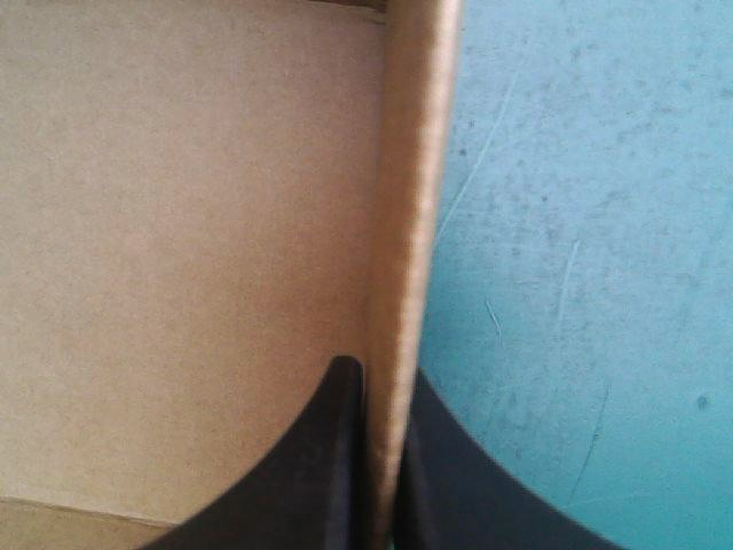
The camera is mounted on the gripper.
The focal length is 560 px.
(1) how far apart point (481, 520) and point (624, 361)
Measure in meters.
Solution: 0.149
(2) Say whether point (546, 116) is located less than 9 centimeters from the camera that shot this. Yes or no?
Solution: no
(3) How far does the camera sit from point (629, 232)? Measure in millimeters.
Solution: 190
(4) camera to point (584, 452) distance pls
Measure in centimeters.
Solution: 19.6
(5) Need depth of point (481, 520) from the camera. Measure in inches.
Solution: 2.5
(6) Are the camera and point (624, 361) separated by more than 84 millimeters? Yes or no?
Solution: yes
